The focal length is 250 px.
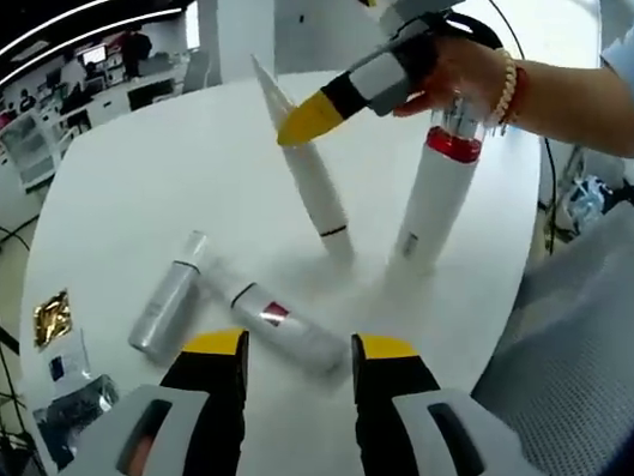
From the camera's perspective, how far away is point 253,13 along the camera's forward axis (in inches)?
78.13

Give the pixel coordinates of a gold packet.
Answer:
(50, 317)

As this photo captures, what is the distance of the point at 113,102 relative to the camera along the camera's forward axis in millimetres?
1403

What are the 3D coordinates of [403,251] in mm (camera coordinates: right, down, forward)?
(79, 13, 224)

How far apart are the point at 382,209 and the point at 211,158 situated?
283mm

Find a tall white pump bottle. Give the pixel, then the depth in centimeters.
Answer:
[438,179], 16.5 centimeters

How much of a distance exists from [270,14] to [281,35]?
0.901m

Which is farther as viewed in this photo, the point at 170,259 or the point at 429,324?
the point at 170,259

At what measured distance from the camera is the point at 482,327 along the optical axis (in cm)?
18.4

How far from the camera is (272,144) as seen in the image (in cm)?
42.1

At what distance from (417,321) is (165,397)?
189mm

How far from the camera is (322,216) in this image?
19.8cm

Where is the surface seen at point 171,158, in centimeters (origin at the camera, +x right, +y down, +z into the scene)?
(-25.9, -13.9, 38.5)

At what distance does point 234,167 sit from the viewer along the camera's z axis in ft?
1.182

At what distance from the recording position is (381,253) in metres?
0.247

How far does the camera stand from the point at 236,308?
16.9 centimetres

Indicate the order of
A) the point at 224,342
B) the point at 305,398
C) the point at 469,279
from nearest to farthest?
the point at 224,342 < the point at 305,398 < the point at 469,279

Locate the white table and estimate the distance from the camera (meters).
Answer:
(142,197), 0.300 meters

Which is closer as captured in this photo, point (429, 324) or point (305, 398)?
point (305, 398)

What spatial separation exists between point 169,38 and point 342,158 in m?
4.939

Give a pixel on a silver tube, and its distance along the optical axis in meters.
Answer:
[167, 308], 0.159 meters
